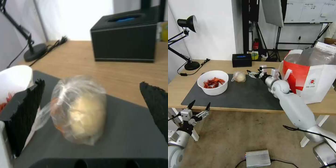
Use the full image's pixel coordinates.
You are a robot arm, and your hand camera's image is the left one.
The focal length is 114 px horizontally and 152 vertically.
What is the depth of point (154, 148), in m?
0.19
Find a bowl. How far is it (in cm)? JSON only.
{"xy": [0, 93], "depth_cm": 37.0}
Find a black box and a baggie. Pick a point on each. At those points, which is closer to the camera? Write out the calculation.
Black box: at (125, 43), depth: about 34.6 cm
Baggie: at (79, 112), depth: about 21.4 cm
Compare the depths: 21.4 < 34.6
Answer: baggie
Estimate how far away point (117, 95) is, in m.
0.29
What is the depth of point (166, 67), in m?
0.31
